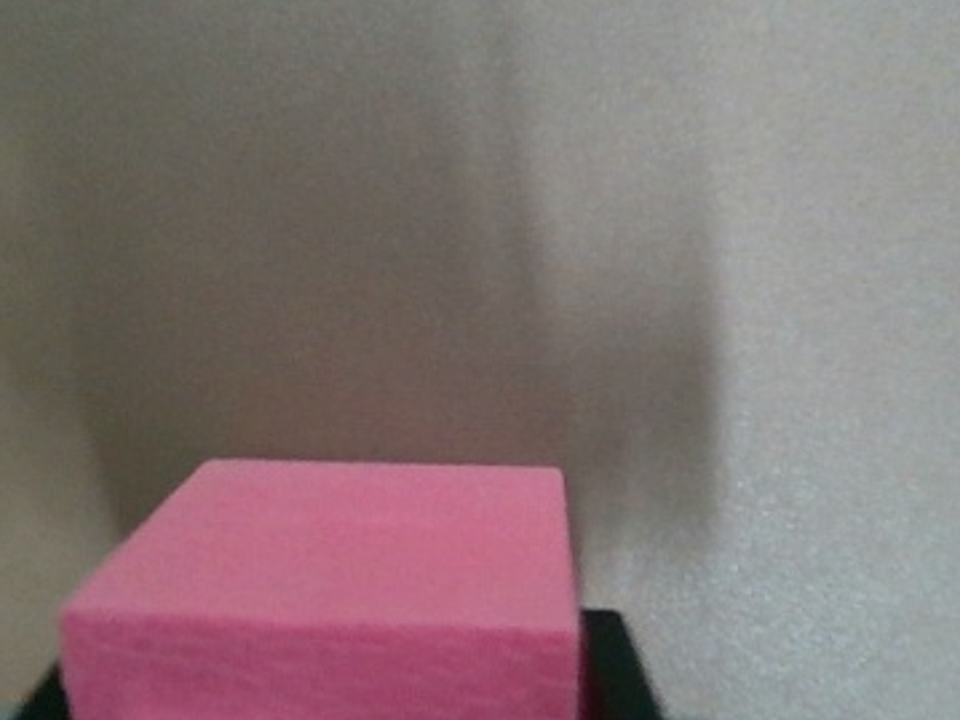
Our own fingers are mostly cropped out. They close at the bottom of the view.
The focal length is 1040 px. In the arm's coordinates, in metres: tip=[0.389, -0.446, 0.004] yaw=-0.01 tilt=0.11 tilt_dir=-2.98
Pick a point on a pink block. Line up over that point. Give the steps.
Pink block: at (319, 665)
Going straight down, the gripper lands at: (360, 687)
Gap right in the picture ≈ 0.005 m (as if seen from straight overhead; perspective puts the point's pixel left of the landing spot)
Gap up in the picture ≈ 0.028 m
Picture right, in the arm's axes = (cos(yaw), sin(yaw)) = (cos(-0.01), sin(-0.01)) = (1.000, -0.010)
Picture up, in the arm's axes = (-sin(yaw), cos(yaw)) = (0.010, 1.000)
Move = gap right * picture right + gap up * picture up = 0.005 * (1.000, -0.010) + 0.028 * (0.010, 1.000) = (0.005, 0.028) m
Goal = tip + move = (0.389, -0.446) + (0.005, 0.028) = (0.394, -0.418) m
Length of the move = sqrt(0.005^2 + 0.028^2) = 0.028 m
Lined up already (within 0.02 m)? 0.028 >= 0.02, so no
